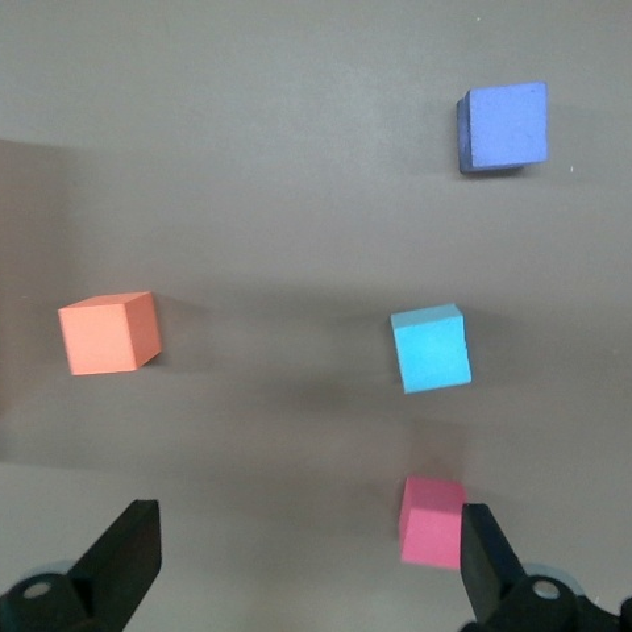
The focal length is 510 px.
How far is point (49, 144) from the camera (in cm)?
47.1
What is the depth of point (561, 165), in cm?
45.3
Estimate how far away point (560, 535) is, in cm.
54.1
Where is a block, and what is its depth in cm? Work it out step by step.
Pixel: (500, 117)
Endpoints: (458, 132), (546, 123)
Apparent span = √((546 - 458)² + (132 - 123)²) = 88 px
Actual span ≈ 6.8 cm
Depth = focal length · actual span / apparent span = 510 · 6.8 / 88 = 39.4 cm
